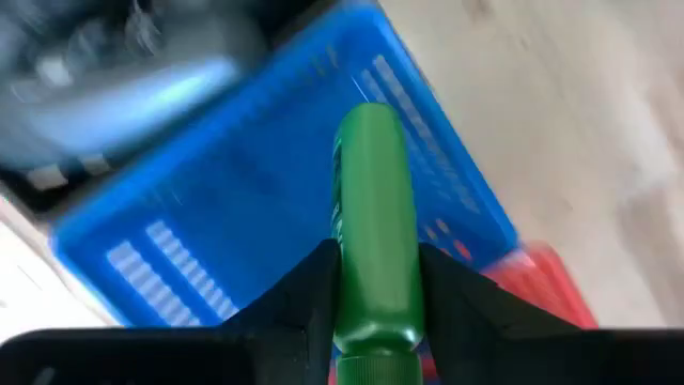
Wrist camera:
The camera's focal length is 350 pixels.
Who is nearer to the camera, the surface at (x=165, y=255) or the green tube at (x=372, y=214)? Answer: That would be the green tube at (x=372, y=214).
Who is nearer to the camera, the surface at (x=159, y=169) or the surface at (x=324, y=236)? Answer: That would be the surface at (x=159, y=169).
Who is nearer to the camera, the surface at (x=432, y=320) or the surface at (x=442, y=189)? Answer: That would be the surface at (x=432, y=320).
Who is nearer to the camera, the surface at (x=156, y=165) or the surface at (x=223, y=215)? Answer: That would be the surface at (x=156, y=165).
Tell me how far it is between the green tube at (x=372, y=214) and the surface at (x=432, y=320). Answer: I'd say 3.2 cm.
